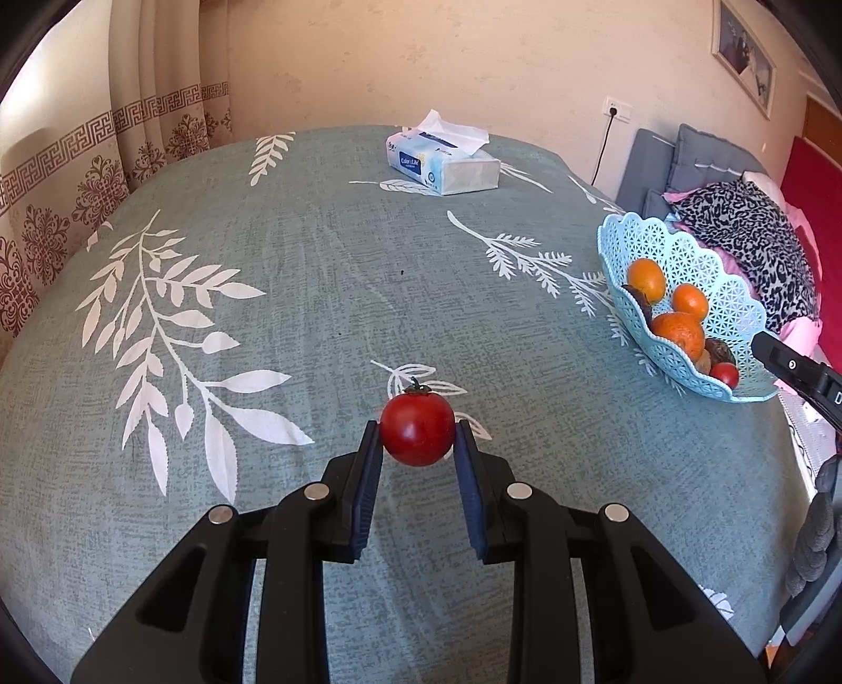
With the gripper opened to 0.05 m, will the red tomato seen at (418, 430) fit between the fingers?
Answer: yes
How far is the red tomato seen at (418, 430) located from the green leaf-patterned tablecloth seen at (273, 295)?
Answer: 0.16 m
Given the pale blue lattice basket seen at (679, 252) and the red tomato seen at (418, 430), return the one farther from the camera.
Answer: the pale blue lattice basket
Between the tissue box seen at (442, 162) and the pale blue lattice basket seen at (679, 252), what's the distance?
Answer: 0.28 m
